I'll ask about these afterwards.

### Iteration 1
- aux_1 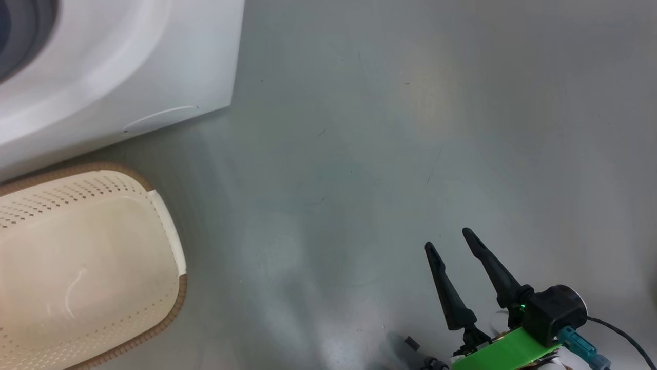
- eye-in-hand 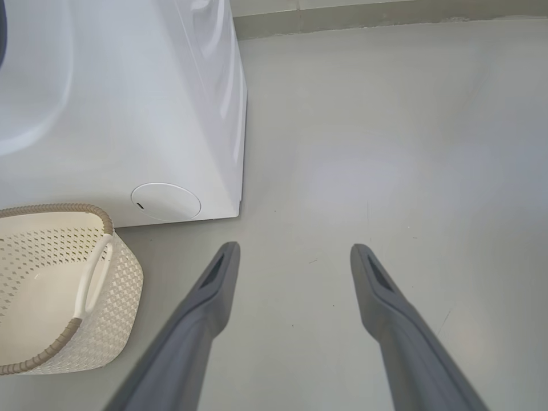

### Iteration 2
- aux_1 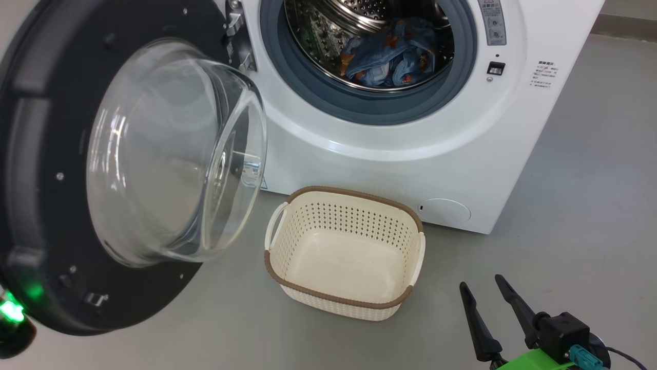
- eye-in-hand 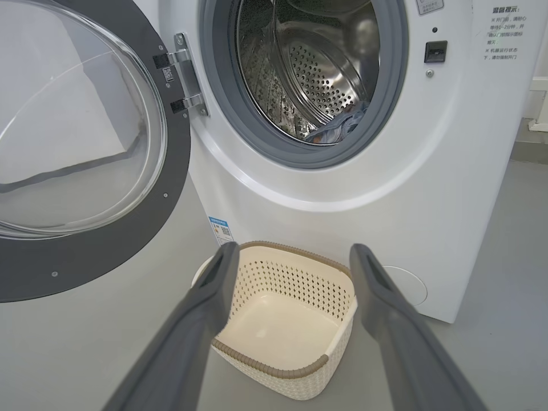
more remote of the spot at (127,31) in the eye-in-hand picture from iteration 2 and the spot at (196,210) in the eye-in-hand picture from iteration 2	The spot at (196,210) in the eye-in-hand picture from iteration 2.
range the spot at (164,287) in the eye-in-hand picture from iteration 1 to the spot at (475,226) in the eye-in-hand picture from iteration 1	51 centimetres.
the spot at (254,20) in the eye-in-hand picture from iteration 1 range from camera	90 centimetres.
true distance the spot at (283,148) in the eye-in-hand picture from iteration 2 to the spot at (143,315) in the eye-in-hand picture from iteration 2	49 centimetres.
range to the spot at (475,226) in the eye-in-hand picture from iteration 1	44 centimetres.
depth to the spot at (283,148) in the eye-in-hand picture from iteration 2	49 centimetres.
